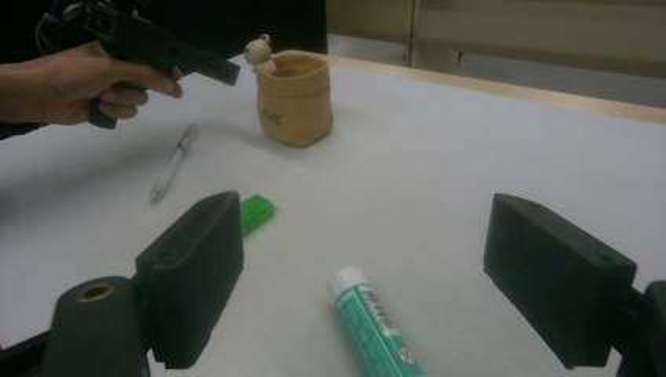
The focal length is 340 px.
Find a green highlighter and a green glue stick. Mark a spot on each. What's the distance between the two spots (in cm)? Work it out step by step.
Green highlighter: pixel (258, 208), depth ~ 27.0 cm
Green glue stick: pixel (385, 354), depth ~ 15.8 cm
Offset in the image plane ~ 10.3 cm
Depth offset = 27.0 - 15.8 = 11.2 cm
Straight-line distance = sqrt(offset in the image plane**2 + depth offset**2) = sqrt(10.3**2 + 11.2**2) = 15.2 cm
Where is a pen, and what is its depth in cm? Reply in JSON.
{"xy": [190, 135], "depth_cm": 39.6}
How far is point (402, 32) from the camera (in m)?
1.736
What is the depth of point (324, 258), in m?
0.241
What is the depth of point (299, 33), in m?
1.378
